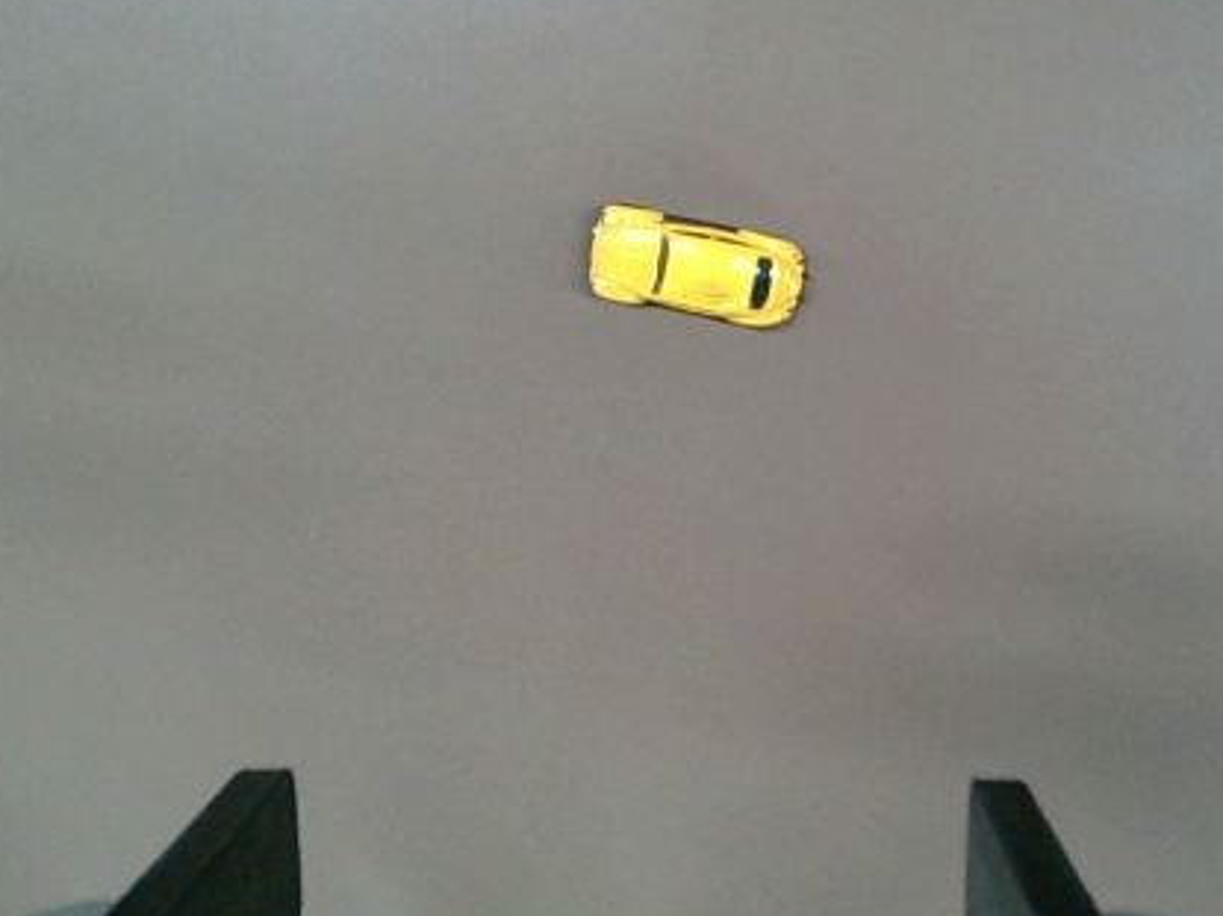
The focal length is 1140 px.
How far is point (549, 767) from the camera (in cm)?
64.3
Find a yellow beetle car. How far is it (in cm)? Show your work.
Position in the image: (699, 266)
Edges: (593, 247), (802, 286)
Size in pixels = sqrt((802 - 593)^2 + (286 - 247)^2) = 213 px
Real size ≈ 10.5 cm
Depth = focal length * real size / size in pixels = 1140 * 10.5 / 213 = 56.2 cm
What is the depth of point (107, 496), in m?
0.627
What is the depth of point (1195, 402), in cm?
58.9
